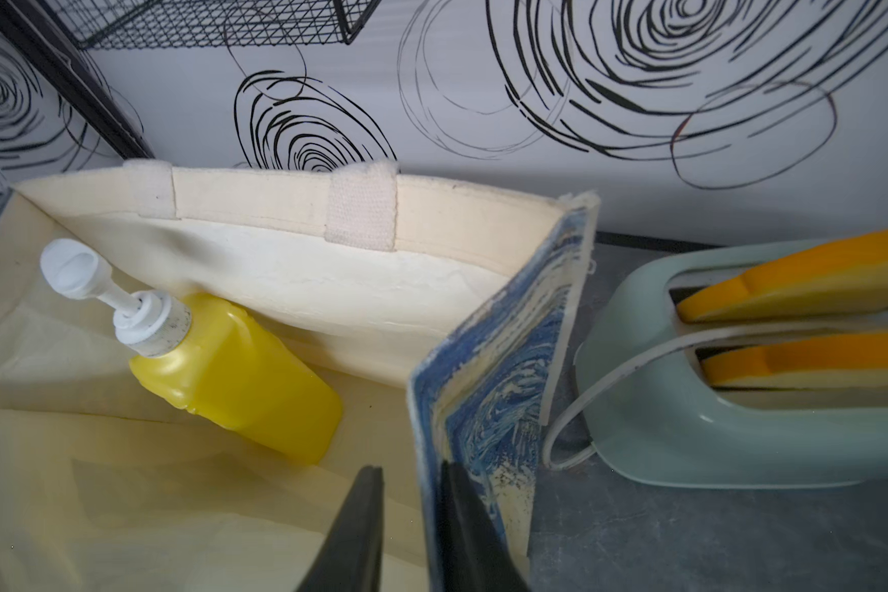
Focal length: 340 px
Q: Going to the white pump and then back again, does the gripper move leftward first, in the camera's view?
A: Yes.
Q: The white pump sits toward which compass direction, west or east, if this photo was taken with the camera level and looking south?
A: East.
